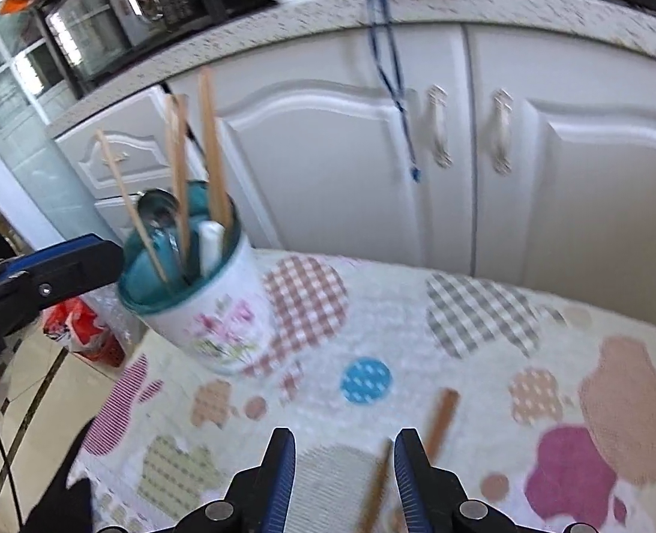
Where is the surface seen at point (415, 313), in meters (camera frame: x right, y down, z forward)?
(0.078, 0.040, 0.324)

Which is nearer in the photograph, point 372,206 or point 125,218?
point 372,206

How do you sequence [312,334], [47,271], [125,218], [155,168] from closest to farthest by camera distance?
[47,271]
[312,334]
[155,168]
[125,218]

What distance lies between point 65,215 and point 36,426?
905 millimetres

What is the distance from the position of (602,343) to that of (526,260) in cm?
25.4

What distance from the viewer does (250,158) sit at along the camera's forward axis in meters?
0.582

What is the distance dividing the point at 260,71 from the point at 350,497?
1.610 ft

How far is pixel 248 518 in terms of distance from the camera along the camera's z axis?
6.9 centimetres

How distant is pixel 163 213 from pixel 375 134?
27.8cm

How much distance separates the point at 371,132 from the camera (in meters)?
0.456

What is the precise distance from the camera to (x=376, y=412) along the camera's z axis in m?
0.269

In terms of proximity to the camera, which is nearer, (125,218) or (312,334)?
(312,334)

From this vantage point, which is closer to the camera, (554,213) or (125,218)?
(554,213)

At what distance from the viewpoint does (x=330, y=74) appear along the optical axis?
0.411 metres

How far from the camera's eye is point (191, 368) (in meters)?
0.348

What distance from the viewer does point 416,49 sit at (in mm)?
342

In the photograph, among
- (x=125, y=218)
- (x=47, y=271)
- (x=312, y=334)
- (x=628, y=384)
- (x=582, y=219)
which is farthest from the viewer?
(x=125, y=218)

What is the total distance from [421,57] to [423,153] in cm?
13.0

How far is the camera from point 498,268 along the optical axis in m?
0.528

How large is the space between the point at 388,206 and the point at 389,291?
0.224 meters

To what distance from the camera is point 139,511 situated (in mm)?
246

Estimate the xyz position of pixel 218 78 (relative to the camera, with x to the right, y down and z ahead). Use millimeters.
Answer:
(-154, -279, 471)

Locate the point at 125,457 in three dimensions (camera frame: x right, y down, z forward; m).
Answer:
(-0.205, 0.177, 0.290)
